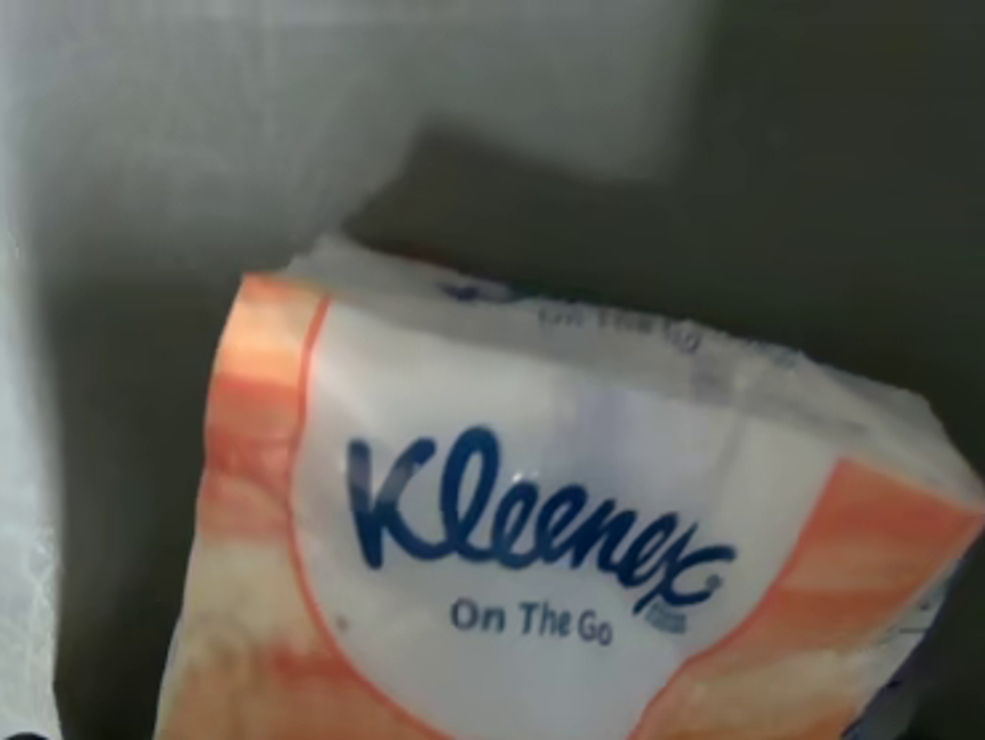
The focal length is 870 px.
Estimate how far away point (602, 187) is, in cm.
7.1
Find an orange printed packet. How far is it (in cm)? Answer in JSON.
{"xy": [584, 531], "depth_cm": 6.3}
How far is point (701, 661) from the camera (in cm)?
6.8
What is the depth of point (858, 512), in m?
0.063
